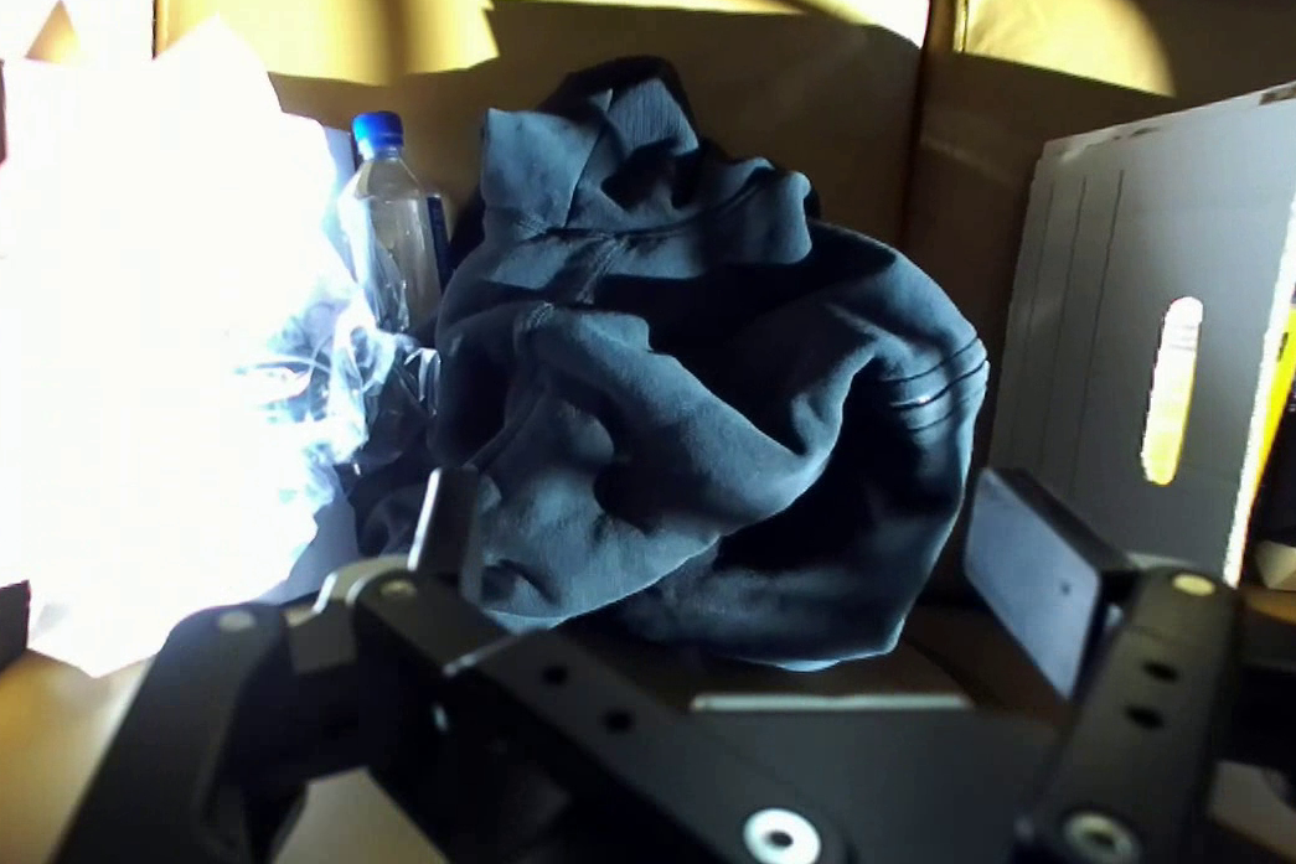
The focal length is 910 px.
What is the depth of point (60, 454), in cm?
48.1
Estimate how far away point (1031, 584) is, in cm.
14.1
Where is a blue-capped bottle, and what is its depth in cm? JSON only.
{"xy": [402, 218], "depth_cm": 61.2}
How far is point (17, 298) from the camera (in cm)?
45.6
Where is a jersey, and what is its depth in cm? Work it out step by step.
Location: (656, 432)
Edges: (436, 324), (984, 400)
Size in pixels = √((984 − 436)² + (400 − 324)²) = 553 px
Physical size ≈ 31.2 cm
Depth = focal length × physical size ÷ size in pixels = 910 × 31.2 ÷ 553 = 51.3 cm
